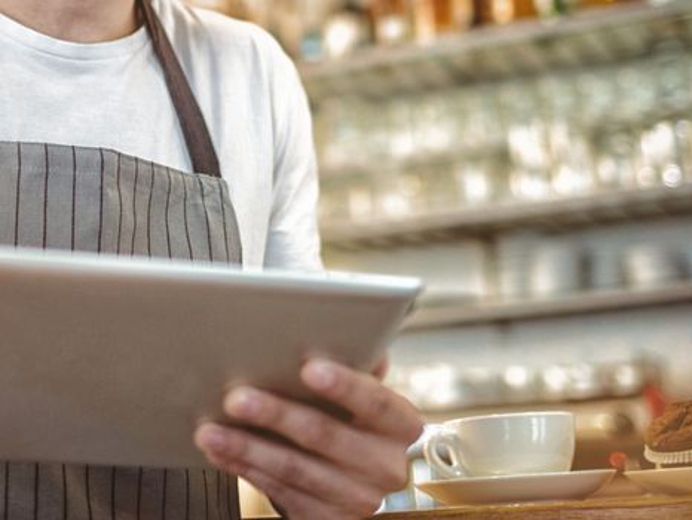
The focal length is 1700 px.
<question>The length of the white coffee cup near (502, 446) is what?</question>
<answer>0.11 meters</answer>
